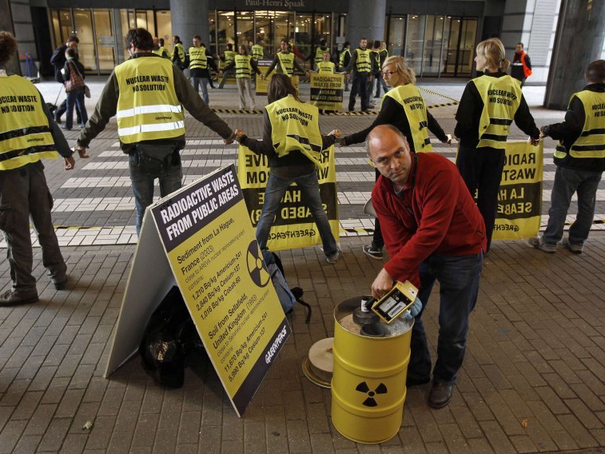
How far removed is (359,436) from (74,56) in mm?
11841

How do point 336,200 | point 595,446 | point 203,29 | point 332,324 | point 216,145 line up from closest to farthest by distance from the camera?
point 595,446
point 332,324
point 336,200
point 216,145
point 203,29

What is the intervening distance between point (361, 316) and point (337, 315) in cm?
18

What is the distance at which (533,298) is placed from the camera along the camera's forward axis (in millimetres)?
5039

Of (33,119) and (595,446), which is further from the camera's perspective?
(33,119)

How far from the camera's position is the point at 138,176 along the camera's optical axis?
16.2 ft

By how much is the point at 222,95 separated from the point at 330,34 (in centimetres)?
922

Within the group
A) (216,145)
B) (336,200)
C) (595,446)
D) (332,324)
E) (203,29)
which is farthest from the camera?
(203,29)

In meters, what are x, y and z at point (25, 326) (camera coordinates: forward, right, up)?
(4.40, -2.35, -0.84)

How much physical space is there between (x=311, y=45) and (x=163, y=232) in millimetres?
25203

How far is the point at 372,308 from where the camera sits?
2.96m

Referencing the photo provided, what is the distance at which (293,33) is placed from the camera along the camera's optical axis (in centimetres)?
2614

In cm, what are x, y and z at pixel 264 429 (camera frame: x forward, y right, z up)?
(330, -24, -129)

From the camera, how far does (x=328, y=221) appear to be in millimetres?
5592

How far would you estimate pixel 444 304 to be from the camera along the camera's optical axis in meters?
3.39

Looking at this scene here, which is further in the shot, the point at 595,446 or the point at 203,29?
the point at 203,29

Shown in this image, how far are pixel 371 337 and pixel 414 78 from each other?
353 cm

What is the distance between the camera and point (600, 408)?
356cm

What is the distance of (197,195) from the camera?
3.32 metres

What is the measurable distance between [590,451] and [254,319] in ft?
7.46

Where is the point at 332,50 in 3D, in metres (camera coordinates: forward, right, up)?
(26.43, 1.54, 8.94)

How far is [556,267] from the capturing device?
5.75m

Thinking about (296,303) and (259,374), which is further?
(296,303)
